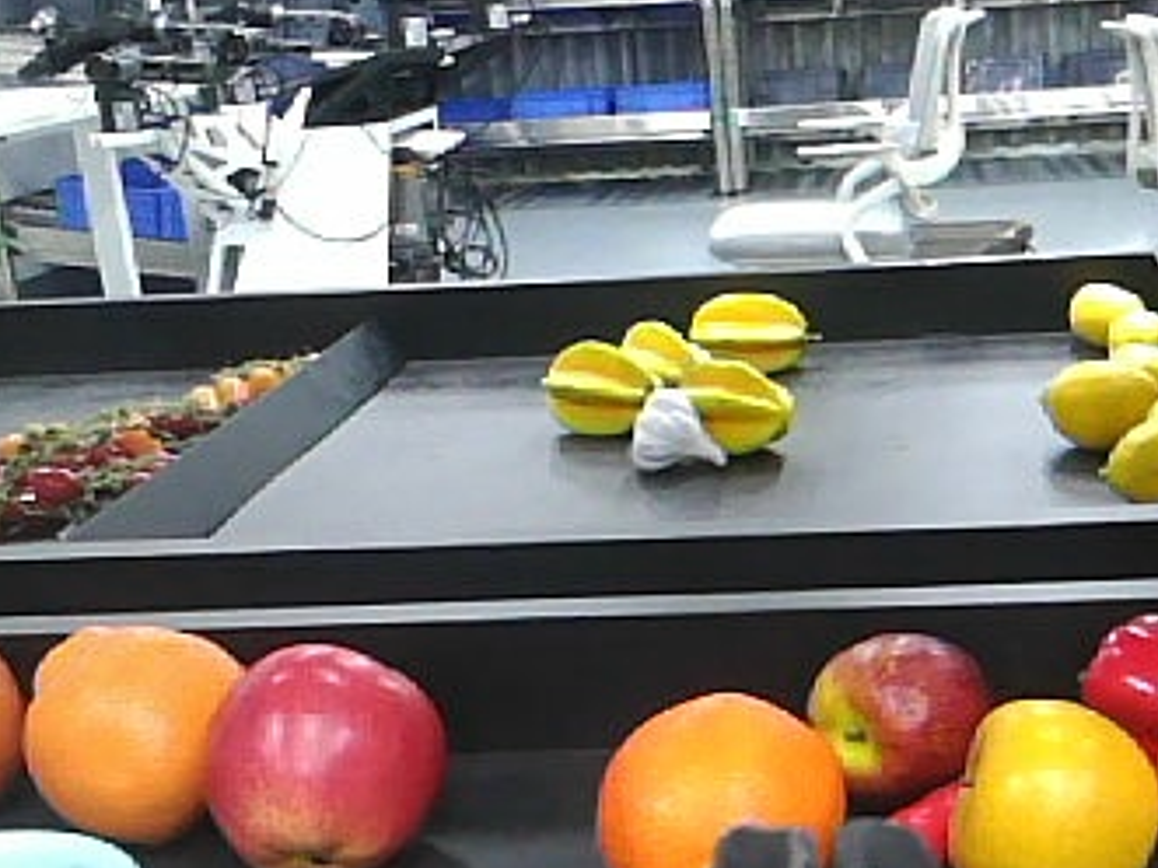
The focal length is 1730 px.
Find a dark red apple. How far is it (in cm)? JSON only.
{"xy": [323, 775], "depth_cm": 68.5}
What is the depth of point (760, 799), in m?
0.629
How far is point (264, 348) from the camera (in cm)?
161.2
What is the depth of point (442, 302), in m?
1.562
